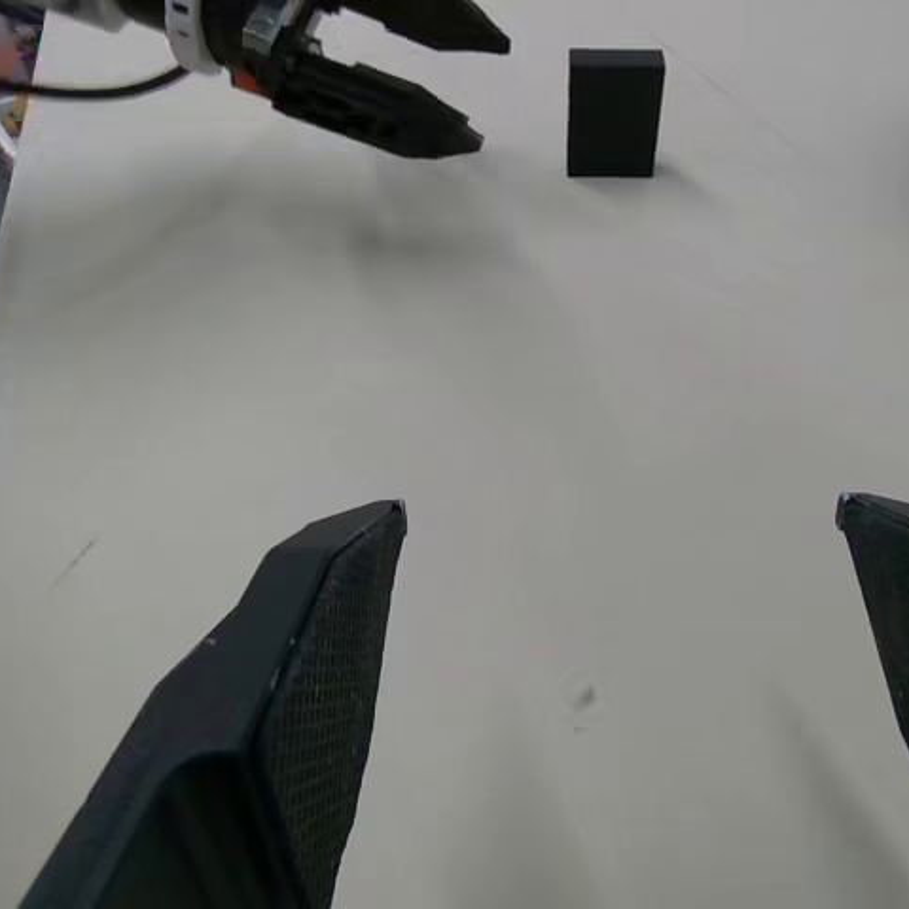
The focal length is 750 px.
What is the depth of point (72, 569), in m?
0.214
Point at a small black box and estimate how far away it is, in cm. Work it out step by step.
Position in the image: (616, 84)
Edge pixels: (617, 50), (617, 177)
Size in the image = 177 − 50 = 127 px
Actual size ≈ 5.4 cm
Depth = focal length × actual size / size in the image = 750 × 5.4 / 127 = 31.9 cm
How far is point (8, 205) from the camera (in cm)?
34.8
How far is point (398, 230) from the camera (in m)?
0.327
